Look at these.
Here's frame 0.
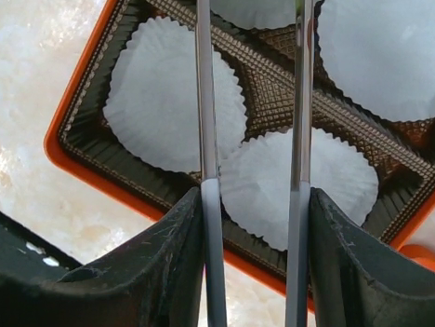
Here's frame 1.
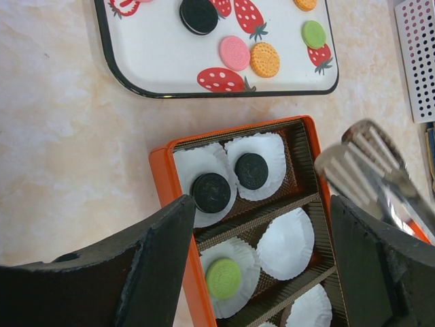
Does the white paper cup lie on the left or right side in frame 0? Right
